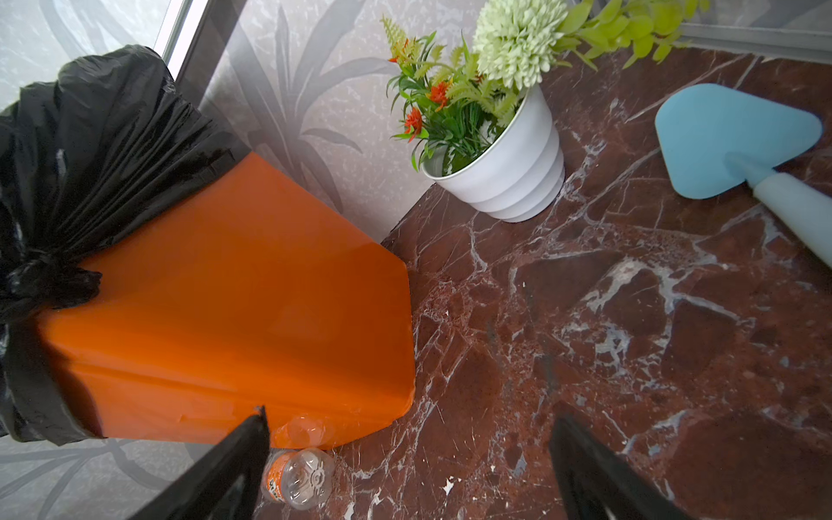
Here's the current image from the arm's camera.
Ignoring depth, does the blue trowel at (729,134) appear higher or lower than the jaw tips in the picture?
higher
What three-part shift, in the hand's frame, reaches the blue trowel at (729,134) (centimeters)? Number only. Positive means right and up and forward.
[+24.2, +6.9, +16.8]
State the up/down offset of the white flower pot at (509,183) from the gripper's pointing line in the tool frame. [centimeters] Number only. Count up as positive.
+2.6
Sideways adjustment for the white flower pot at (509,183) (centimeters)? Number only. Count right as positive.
+10.2
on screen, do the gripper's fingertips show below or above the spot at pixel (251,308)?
below
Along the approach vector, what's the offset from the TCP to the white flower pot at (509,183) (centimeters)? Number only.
21.6
